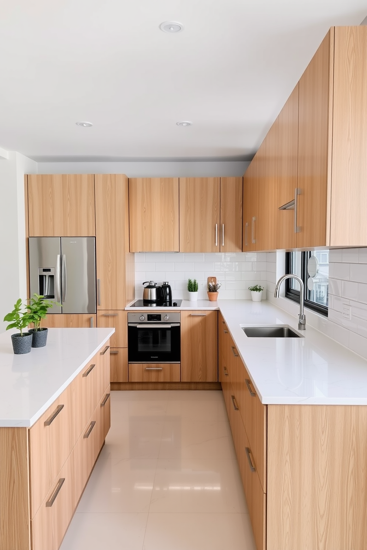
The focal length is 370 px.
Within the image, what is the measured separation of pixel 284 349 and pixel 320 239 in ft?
2.85

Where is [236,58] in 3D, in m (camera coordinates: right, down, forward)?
(0.29, -1.19, 2.02)

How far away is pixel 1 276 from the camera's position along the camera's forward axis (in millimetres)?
3861

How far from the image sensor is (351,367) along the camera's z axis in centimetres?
179

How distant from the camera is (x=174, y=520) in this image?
2.03 metres

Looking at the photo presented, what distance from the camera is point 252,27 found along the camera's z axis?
1744 mm

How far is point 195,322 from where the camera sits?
154 inches

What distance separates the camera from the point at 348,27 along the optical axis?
54.6 inches

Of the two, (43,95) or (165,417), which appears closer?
(43,95)

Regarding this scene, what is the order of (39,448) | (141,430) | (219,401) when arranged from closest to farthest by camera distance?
(39,448) → (141,430) → (219,401)

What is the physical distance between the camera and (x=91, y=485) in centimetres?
235

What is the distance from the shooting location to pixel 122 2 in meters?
1.55

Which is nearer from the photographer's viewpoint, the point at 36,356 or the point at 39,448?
the point at 39,448

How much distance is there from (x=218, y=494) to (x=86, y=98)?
271 cm

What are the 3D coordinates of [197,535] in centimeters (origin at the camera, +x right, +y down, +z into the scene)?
(7, 136, 192)

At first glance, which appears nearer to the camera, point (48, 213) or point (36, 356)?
point (36, 356)

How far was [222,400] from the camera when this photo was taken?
12.1ft

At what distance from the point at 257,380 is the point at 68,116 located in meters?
2.43

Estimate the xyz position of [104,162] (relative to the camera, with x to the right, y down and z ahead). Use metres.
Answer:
(-0.94, -1.34, 4.38)

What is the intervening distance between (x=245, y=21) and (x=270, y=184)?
41.5 inches

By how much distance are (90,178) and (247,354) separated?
8.71 feet

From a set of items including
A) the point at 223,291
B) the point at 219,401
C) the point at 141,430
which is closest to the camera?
the point at 141,430

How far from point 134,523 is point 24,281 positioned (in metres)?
2.71
